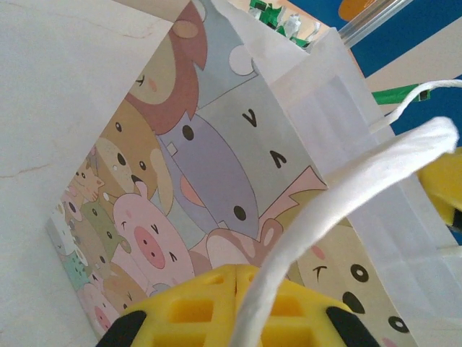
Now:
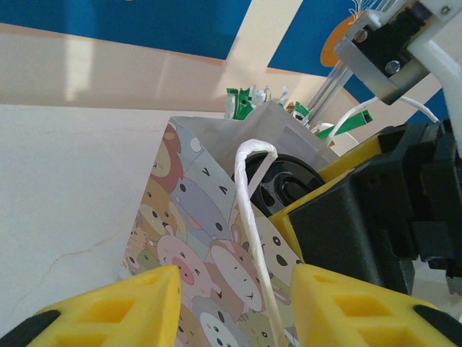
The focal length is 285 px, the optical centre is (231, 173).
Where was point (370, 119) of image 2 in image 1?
[426, 96]
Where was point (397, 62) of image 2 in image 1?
moved
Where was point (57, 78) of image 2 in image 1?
out of view
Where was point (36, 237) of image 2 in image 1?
out of view
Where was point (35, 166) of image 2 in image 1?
out of view
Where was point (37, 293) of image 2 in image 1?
out of view
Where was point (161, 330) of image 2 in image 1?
on the gripper
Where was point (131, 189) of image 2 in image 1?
[84, 105]
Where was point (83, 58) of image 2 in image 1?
out of view
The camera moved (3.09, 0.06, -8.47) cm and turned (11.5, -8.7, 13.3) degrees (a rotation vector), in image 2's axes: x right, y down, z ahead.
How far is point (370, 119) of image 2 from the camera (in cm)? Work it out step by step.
Same point in image 1: (426, 96)
Lens distortion: small
With the camera's turn undone = (426, 96) rotated by (-11.5, 8.7, -13.3) degrees = (465, 99)
Disparity in x = 465 - 370 = 95 px
Pixels from centre = 465 - 231 = 234 px
Depth = (focal length · move right - pixels from centre · move ahead) / disparity = (285 · 3.09 - 234 · (-8.47)) / 95 = (880.65 - (-1981.98)) / 95 = 2862.63 / 95 = 30.1 cm
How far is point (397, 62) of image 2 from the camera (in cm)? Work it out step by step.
Same point in image 1: it moved, so can't triangulate
Depth by eye ≈ 12.2 cm
